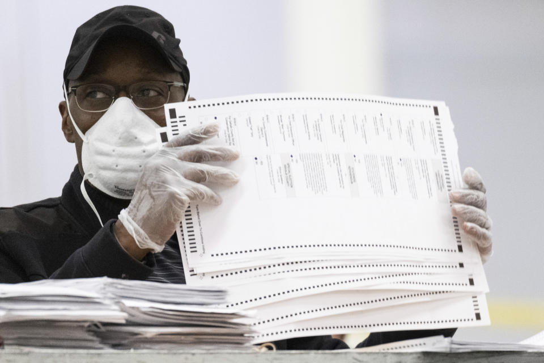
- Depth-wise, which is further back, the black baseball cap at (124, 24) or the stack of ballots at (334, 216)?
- The black baseball cap.
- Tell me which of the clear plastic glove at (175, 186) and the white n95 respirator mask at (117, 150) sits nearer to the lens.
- The clear plastic glove.
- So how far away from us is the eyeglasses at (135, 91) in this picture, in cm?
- Approximately 130.8 cm.
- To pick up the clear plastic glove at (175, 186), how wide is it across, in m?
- Approximately 0.083 m.
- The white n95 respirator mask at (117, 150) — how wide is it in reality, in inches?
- Approximately 4.0 in.
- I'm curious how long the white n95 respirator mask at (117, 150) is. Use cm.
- Approximately 14.4 cm.
